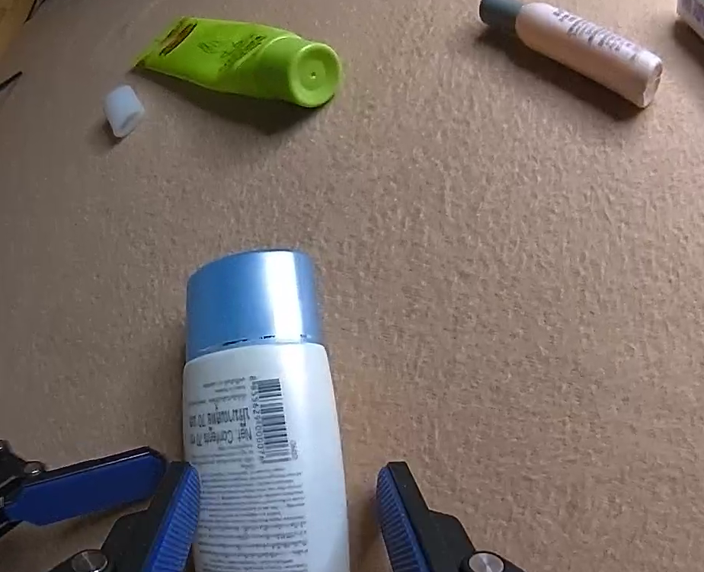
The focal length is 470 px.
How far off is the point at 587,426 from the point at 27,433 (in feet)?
0.78

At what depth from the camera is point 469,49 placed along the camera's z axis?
0.548ft

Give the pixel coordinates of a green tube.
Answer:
(241, 61)

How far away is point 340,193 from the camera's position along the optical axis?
16.3 centimetres

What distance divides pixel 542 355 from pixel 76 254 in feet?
0.70

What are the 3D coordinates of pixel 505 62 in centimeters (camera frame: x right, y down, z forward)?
(6.0, -8.6, 15.9)

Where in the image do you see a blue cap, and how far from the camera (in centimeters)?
(253, 301), 12.5 centimeters

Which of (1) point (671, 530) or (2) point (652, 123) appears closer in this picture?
(1) point (671, 530)

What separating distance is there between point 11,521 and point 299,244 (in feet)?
0.46

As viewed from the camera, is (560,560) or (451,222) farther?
(451,222)

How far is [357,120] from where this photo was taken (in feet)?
0.56

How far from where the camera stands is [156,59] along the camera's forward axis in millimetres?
228

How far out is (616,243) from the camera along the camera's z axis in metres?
0.12

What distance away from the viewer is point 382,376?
13.6 centimetres

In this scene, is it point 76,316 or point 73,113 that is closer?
point 76,316

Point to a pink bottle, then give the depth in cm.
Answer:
(572, 36), 13.4 cm

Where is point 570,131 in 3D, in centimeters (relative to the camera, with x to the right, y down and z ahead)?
(7.5, -5.4, 14.2)

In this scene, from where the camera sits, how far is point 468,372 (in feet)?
0.42

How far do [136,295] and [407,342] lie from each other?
11.6cm

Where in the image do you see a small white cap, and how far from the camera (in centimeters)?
(123, 109), 22.0 centimeters

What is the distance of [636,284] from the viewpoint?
0.392 feet
